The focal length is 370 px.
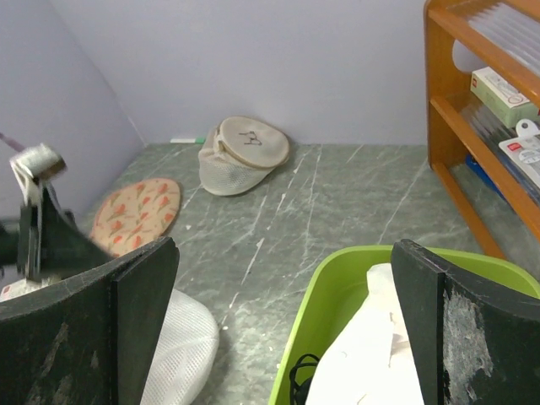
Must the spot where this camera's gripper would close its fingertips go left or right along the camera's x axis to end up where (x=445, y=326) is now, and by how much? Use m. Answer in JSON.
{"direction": "right", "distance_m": 0.040}

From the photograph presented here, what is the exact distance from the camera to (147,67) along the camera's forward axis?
0.880 m

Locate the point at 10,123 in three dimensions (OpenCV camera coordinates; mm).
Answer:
(-534, -163, 790)

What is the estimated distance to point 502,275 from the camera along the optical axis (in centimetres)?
41.5

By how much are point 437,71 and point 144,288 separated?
536 mm

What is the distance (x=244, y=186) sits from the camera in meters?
0.766

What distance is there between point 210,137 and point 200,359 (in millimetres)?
472

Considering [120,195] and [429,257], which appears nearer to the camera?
[429,257]

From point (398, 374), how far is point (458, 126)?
13.18 inches

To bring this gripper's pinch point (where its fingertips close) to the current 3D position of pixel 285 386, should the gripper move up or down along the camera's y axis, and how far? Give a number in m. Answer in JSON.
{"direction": "down", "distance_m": 0.188}

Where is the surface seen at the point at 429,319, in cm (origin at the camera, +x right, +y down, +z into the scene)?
(4.7, 3.4, 10.4)

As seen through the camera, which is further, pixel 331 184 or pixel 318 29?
pixel 331 184

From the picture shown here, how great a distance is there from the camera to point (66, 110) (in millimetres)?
893

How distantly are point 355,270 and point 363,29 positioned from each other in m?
0.401

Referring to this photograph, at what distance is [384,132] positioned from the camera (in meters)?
0.736

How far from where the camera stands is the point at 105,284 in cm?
9.9

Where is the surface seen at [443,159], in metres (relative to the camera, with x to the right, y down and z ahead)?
(0.311, -0.078, 0.633)

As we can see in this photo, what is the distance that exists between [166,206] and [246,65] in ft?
1.128

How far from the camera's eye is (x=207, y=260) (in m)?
0.685

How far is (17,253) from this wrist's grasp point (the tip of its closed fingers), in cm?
37.4

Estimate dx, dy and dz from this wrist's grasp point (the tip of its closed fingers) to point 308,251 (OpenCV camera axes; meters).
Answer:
(0.061, 0.066, 0.474)

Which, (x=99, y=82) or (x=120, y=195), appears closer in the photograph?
(x=120, y=195)

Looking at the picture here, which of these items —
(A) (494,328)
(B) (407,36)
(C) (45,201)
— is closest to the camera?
(A) (494,328)

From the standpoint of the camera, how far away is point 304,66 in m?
0.704

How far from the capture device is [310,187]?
2.403 feet

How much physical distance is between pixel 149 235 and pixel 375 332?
0.510 m

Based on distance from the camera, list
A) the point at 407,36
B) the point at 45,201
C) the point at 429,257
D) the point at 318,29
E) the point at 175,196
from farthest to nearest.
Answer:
the point at 175,196
the point at 318,29
the point at 407,36
the point at 45,201
the point at 429,257
